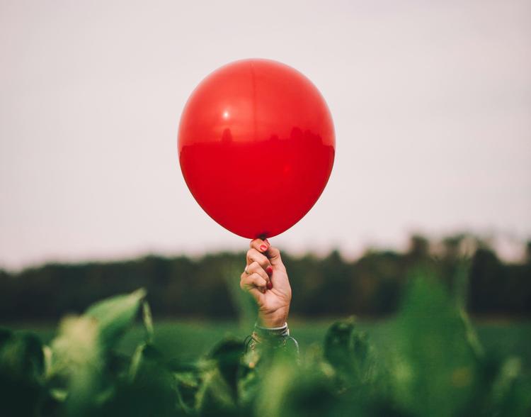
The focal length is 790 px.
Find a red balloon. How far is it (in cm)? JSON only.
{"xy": [255, 147], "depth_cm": 125.6}
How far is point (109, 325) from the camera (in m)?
0.665
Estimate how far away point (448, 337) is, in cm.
57.8
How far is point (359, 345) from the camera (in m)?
0.769
